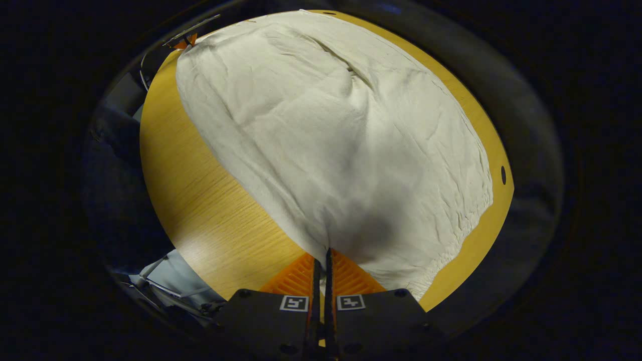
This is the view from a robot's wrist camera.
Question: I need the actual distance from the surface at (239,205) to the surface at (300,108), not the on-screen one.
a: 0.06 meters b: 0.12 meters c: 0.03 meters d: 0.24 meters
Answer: b

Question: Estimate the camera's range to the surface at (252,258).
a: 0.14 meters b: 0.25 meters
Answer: a

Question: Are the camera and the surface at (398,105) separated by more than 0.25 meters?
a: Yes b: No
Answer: b

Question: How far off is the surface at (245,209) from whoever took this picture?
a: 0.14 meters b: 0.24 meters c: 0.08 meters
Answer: a

